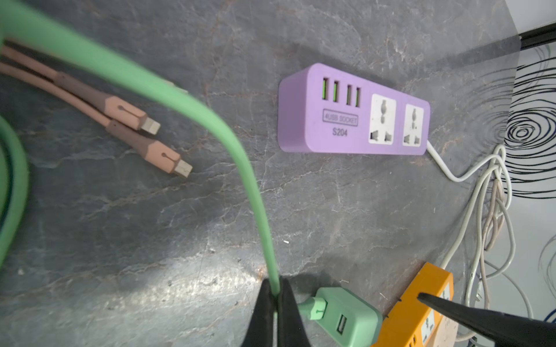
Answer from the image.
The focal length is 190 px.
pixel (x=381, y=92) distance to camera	15 cm
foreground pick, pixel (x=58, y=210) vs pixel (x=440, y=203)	Pixel (x=58, y=210)
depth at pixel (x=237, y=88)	12 cm
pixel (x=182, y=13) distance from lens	10 cm
